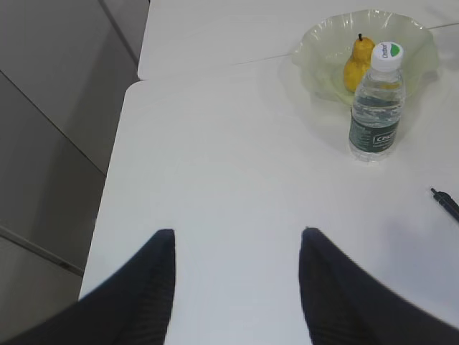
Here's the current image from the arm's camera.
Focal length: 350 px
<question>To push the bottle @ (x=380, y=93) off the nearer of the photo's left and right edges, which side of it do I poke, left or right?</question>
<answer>left</answer>
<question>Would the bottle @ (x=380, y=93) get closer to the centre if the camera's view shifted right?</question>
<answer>yes</answer>
